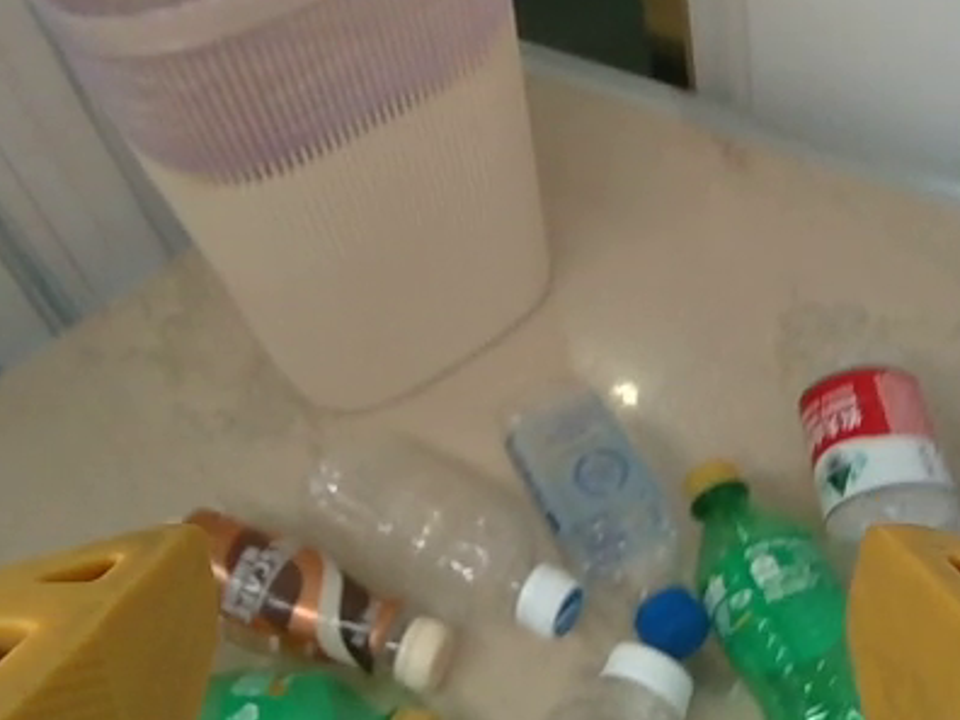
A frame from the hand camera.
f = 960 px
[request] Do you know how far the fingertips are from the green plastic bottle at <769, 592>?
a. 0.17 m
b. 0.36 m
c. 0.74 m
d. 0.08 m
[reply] b.
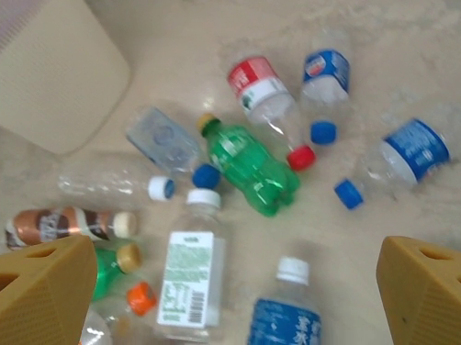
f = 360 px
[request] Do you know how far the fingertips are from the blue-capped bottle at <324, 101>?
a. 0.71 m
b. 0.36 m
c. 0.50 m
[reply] b.
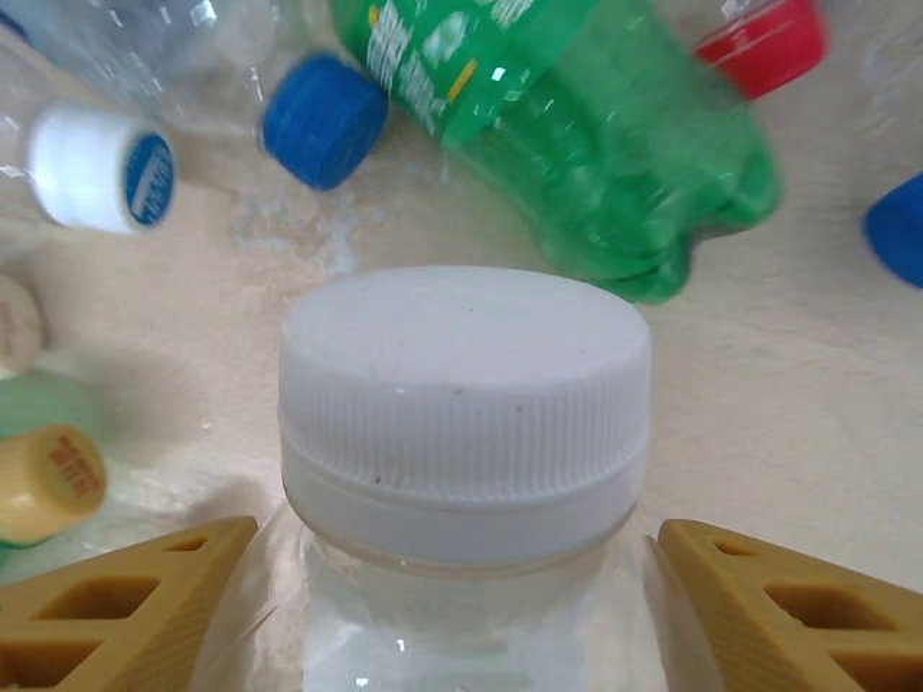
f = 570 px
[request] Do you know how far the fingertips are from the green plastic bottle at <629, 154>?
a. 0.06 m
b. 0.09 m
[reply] b.
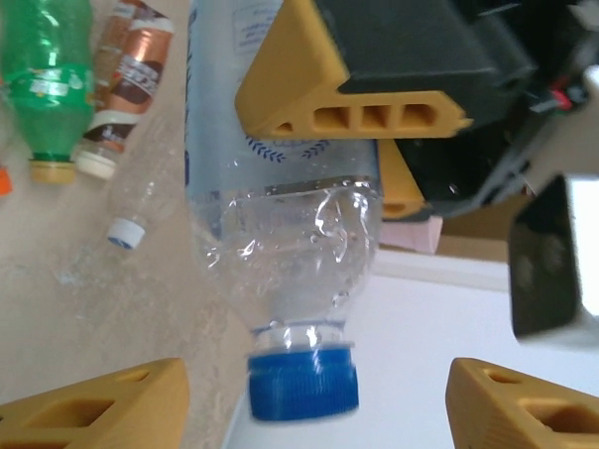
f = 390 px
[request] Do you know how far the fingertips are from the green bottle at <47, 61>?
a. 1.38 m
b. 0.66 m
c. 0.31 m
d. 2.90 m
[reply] c.
